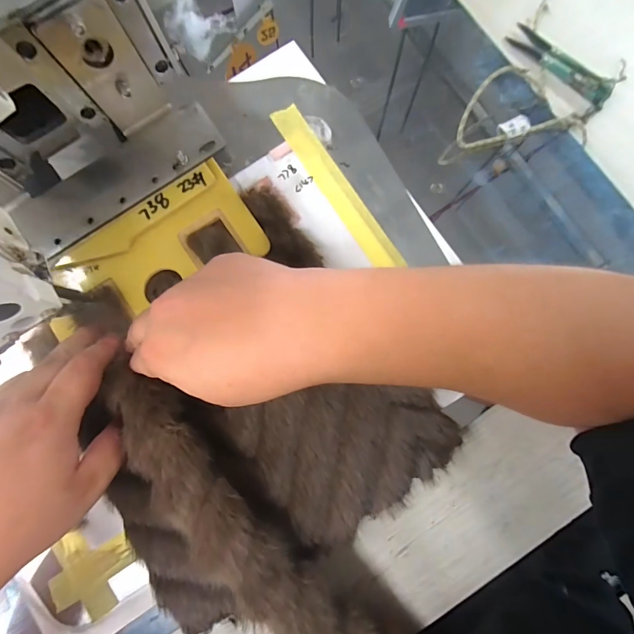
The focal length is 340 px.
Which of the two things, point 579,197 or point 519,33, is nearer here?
point 579,197

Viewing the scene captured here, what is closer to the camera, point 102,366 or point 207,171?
point 102,366

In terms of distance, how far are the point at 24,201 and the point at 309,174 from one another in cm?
23.2

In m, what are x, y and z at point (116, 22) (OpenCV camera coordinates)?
(-0.126, -0.185, 0.215)

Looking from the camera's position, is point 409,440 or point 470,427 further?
point 470,427

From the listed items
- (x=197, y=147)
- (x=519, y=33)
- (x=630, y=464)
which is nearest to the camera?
(x=630, y=464)

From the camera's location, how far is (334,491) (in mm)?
246

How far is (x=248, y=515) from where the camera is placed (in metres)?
0.223

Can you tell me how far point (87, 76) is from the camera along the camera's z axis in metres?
0.229

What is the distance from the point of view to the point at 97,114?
0.257m

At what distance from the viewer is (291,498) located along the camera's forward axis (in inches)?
9.74

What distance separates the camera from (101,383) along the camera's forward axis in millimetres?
238

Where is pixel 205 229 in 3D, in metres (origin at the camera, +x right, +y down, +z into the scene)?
(-0.091, -0.072, 0.278)

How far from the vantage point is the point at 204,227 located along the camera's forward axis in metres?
0.279

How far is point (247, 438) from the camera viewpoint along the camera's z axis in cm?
25.6

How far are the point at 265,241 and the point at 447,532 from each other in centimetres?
28.1

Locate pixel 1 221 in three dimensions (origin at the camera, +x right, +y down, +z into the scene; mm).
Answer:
(-170, -51, 183)

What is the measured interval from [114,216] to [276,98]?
173 mm

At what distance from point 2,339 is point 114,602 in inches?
8.58

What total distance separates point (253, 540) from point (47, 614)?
0.602 feet

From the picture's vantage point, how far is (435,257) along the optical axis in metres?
0.282

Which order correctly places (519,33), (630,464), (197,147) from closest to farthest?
(630,464) → (197,147) → (519,33)

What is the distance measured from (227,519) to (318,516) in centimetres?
6.9
